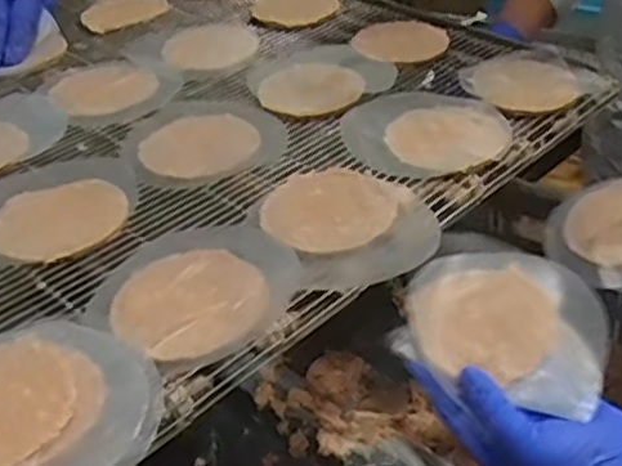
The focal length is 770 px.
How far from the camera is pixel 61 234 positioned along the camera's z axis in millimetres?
498

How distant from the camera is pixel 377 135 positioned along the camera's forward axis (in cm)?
57.2

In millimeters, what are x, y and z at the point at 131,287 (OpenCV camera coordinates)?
(-104, 32, 454)

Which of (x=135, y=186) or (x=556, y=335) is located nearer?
(x=556, y=335)

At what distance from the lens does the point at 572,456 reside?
0.403 m

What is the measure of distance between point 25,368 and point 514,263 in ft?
0.998

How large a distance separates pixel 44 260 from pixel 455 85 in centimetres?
34.7

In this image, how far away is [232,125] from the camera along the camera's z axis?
0.604m

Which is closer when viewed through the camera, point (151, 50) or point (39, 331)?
point (39, 331)

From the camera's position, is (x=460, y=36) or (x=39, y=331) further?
(x=460, y=36)

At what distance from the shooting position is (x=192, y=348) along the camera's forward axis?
41.1 cm

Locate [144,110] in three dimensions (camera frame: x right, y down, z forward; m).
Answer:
(-0.135, -0.100, 0.637)

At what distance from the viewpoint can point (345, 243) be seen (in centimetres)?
47.7

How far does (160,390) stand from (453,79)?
0.377m

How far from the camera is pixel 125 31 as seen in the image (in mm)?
762

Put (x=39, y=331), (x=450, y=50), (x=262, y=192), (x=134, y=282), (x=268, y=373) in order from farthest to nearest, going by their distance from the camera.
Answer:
1. (x=450, y=50)
2. (x=268, y=373)
3. (x=262, y=192)
4. (x=134, y=282)
5. (x=39, y=331)

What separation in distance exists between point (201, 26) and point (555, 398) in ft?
1.585

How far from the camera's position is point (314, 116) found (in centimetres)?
60.8

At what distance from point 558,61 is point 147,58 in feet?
1.184

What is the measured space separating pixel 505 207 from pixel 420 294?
371 millimetres

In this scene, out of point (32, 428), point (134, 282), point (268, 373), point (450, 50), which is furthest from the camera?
point (450, 50)

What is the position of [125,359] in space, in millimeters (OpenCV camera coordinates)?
(-95, 65, 402)

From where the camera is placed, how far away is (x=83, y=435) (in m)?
0.363
